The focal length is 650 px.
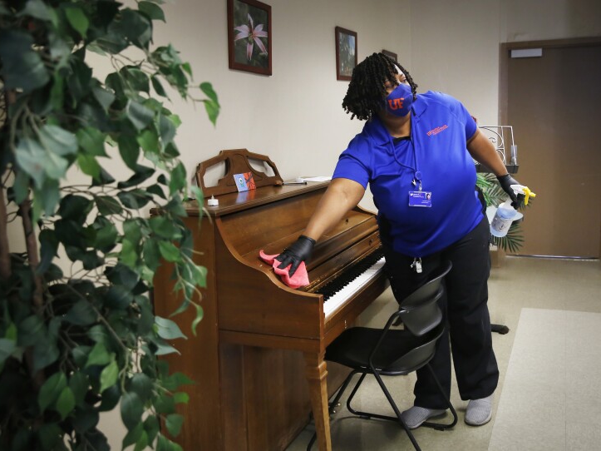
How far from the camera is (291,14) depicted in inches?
137

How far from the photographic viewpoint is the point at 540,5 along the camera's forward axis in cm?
546

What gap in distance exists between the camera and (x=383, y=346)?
2553mm

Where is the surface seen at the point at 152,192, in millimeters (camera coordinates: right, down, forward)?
(-279, -62, 1245)

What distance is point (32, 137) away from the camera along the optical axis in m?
0.95

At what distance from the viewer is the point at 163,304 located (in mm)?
2272

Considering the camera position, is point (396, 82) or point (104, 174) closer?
point (104, 174)

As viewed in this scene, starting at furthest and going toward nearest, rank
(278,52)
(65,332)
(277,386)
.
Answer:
1. (278,52)
2. (277,386)
3. (65,332)

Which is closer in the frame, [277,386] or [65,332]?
[65,332]

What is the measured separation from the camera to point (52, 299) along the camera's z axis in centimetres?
121

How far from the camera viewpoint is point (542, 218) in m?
5.81

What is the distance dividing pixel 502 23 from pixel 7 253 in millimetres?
5226

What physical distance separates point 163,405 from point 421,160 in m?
1.49

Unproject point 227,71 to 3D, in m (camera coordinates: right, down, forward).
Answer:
(-0.32, -0.67, 2.87)

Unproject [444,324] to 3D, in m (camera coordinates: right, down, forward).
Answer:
(0.58, 0.40, 2.62)

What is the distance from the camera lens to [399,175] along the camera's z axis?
2468 mm

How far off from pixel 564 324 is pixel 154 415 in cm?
336

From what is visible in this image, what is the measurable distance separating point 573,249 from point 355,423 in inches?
145

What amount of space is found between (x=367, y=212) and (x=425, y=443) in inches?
47.2

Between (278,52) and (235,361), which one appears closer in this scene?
(235,361)

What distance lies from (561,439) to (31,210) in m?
2.30

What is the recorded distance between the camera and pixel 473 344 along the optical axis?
9.04 feet

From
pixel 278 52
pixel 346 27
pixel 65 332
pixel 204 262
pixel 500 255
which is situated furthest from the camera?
pixel 500 255
